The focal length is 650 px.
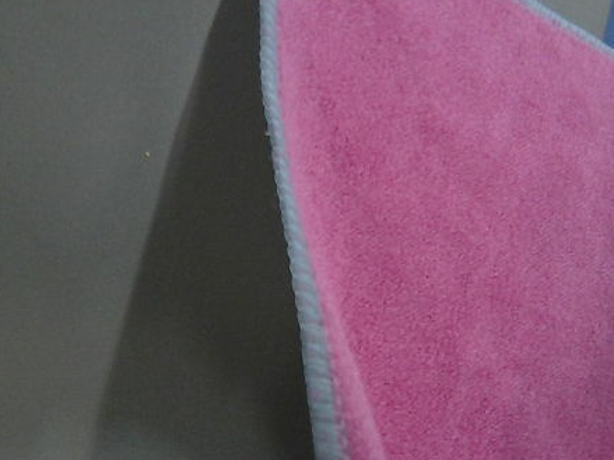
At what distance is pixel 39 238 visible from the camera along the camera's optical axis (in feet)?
0.594

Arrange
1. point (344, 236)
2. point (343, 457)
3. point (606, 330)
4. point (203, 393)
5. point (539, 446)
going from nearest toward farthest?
1. point (343, 457)
2. point (203, 393)
3. point (344, 236)
4. point (539, 446)
5. point (606, 330)

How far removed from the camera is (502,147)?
0.247 meters

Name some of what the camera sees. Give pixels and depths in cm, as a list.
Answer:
- towel (512, 308): 24.2 cm

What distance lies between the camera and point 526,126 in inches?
9.94

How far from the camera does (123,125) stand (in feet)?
0.633

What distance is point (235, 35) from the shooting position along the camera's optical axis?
0.683ft

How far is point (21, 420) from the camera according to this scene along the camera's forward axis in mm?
175

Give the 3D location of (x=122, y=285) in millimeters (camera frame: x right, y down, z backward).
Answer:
(-53, 16, -189)

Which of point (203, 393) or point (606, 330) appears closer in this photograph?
point (203, 393)

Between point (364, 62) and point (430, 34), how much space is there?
1.22 inches

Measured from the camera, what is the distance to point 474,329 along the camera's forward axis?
0.769ft

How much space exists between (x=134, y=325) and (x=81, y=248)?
27mm

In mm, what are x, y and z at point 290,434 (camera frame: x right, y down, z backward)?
(-5, 65, -205)

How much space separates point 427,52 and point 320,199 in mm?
70

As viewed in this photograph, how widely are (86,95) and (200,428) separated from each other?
10.3 cm

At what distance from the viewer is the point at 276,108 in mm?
209

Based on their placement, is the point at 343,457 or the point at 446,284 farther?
the point at 446,284
